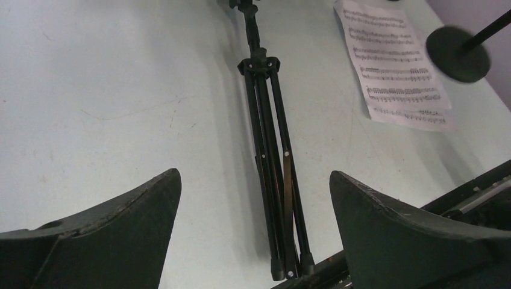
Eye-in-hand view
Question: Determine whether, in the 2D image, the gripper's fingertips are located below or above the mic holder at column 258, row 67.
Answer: below

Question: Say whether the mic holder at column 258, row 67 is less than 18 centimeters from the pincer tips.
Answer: no

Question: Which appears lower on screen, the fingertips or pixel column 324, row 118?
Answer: the fingertips

